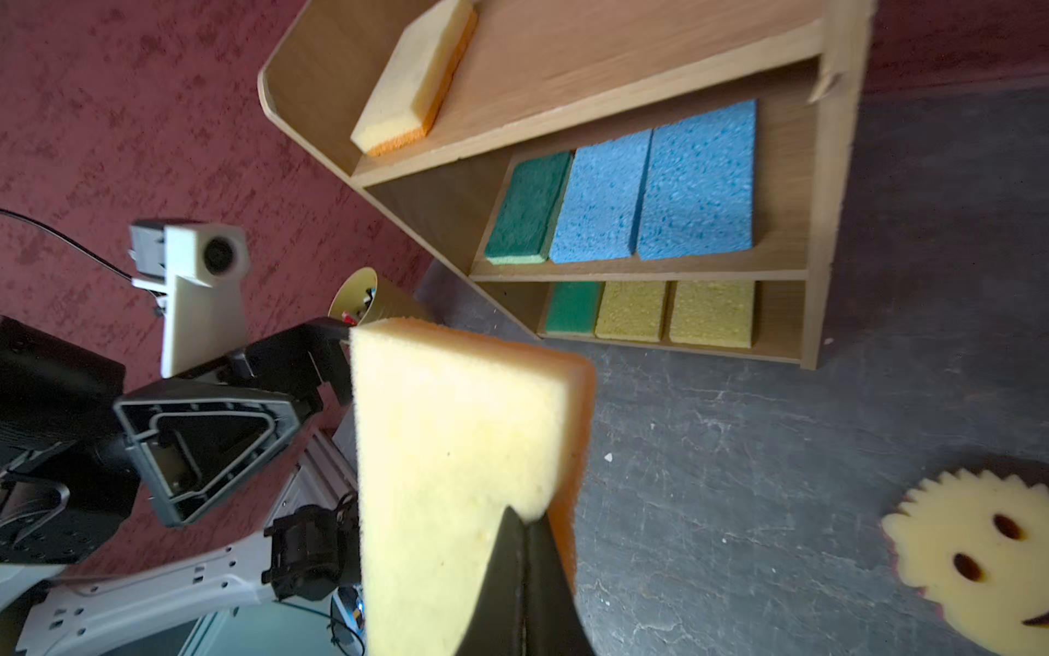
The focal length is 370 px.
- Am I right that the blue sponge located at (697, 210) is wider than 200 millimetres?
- Nope
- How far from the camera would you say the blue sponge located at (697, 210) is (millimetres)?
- 270 millimetres
